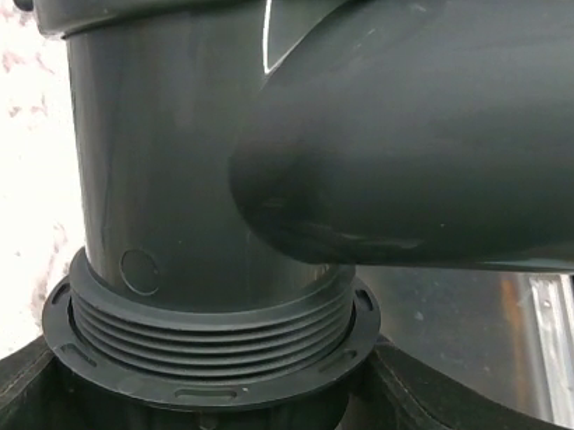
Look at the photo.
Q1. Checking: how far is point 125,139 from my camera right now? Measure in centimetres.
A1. 8.5 centimetres.

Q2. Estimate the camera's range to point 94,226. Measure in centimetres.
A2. 9.6 centimetres.

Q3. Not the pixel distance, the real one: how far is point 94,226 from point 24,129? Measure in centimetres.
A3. 44.1 centimetres.

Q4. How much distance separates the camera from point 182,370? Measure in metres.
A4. 0.090 metres.

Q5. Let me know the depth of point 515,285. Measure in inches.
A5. 29.9 inches.

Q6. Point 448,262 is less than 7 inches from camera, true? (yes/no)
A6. Yes.

